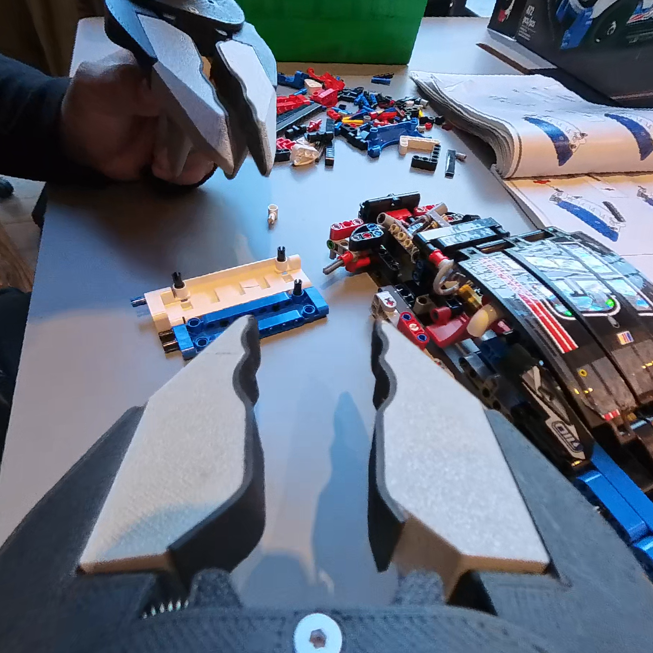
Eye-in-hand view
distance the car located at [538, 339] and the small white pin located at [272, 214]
~0.214 metres
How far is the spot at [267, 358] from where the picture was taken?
~0.223 metres
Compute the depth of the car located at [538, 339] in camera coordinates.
~0.155 metres
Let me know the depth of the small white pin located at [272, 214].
~0.309 metres
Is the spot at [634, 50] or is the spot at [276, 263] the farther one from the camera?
the spot at [634, 50]
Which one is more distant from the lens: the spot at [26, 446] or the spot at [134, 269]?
the spot at [134, 269]
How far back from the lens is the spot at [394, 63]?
~0.591 metres
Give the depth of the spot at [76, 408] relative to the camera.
~0.192 metres
